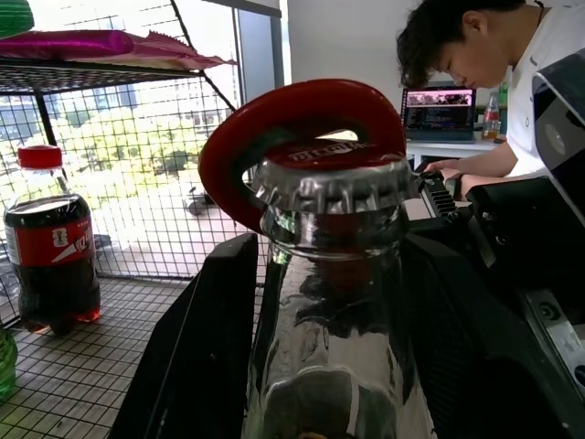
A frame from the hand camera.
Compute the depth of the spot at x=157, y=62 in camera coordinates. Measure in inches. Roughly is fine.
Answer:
9 inches
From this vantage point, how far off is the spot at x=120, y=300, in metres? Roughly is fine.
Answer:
0.36 metres
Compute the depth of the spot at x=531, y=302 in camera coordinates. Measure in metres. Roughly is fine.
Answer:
0.11 metres
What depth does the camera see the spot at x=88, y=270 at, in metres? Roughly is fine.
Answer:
0.31 metres
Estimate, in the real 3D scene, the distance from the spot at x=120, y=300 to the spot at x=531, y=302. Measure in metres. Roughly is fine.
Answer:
0.36 metres
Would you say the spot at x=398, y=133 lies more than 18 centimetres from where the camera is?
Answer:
no
